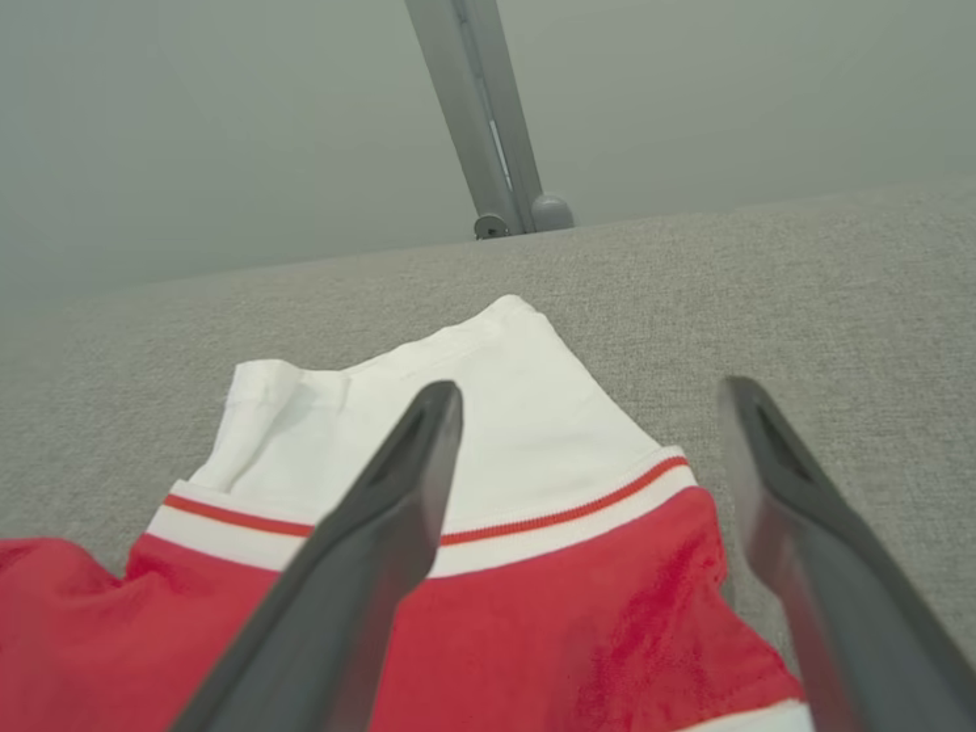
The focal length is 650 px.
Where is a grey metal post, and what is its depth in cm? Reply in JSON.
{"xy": [447, 46], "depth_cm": 56.6}
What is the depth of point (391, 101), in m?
0.597
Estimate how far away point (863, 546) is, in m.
0.074
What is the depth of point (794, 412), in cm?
19.9
